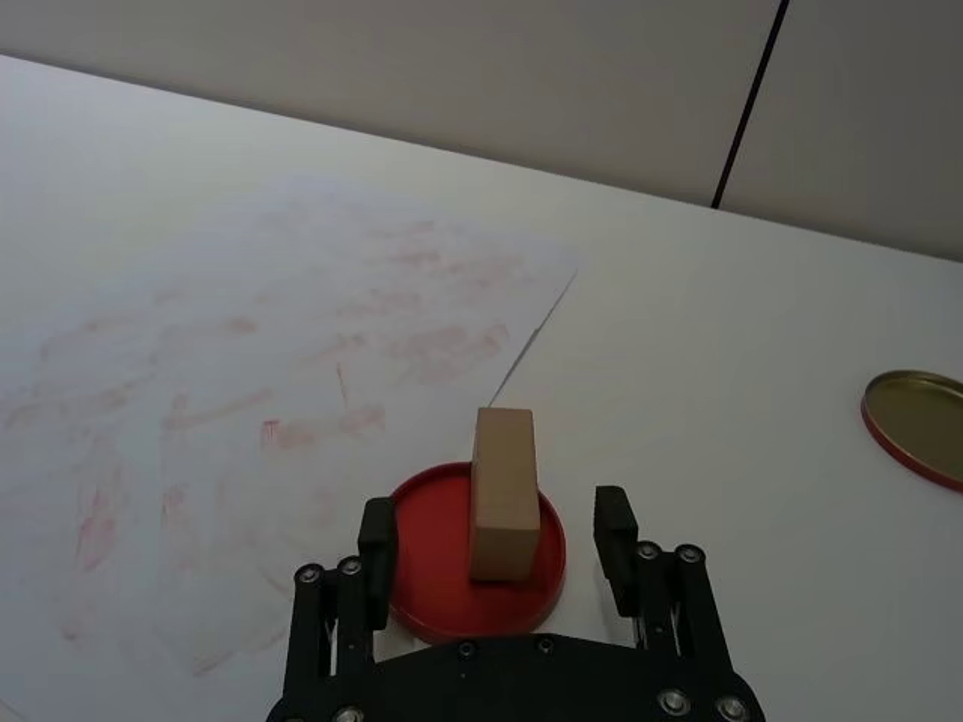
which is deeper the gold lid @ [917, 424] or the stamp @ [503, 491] I'd go with the gold lid.
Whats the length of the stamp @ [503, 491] Estimated 5.6 centimeters.
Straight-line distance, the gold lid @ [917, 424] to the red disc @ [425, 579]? roughly 22.4 centimeters
